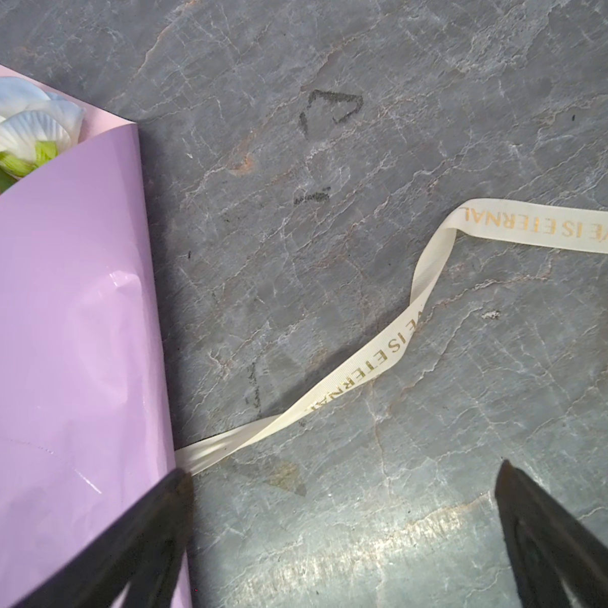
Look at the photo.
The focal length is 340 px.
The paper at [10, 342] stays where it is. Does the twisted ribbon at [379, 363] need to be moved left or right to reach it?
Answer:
left
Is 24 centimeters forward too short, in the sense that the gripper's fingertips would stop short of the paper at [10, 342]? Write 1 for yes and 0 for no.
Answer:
0
